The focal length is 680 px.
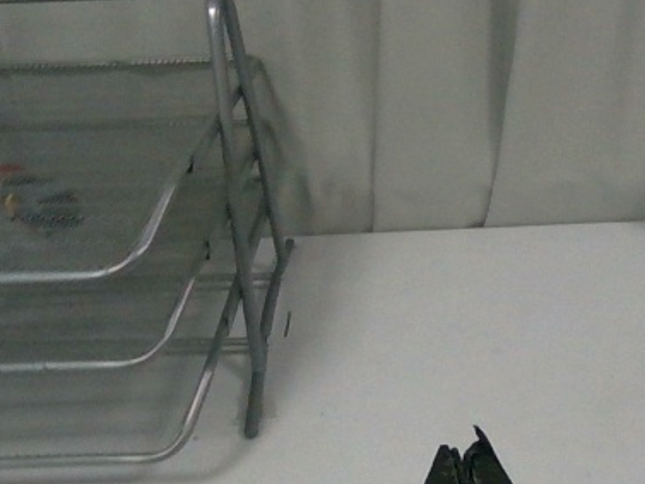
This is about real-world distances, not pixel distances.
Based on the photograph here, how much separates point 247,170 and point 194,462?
221mm

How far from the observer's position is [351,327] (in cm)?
57.1

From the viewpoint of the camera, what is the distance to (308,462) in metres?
0.437

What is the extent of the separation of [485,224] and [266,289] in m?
0.238

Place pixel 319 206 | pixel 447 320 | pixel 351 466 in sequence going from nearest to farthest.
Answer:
pixel 351 466, pixel 447 320, pixel 319 206

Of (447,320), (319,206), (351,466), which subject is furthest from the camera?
(319,206)

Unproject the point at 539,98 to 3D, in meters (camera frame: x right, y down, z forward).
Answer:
(0.198, -0.130, 0.619)

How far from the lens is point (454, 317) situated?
57.6cm

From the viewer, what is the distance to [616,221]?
0.703 meters

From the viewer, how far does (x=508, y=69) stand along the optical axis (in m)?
0.611

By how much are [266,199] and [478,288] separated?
207 millimetres

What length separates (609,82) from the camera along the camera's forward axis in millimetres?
615

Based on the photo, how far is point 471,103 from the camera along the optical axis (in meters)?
0.627

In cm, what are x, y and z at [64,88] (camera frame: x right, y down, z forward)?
(-22.0, -13.1, 61.7)

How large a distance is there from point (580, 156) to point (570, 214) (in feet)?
0.210

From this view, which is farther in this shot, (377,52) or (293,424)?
(377,52)

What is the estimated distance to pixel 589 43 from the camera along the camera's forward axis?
59.5cm

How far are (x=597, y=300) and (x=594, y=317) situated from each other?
0.094 ft

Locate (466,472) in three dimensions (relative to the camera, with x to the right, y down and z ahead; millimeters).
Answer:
(19, 30, 86)

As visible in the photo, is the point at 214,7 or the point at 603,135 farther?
the point at 603,135

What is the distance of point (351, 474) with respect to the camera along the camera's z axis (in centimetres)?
42.6

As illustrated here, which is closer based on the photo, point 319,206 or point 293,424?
point 293,424

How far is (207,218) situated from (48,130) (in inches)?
8.96
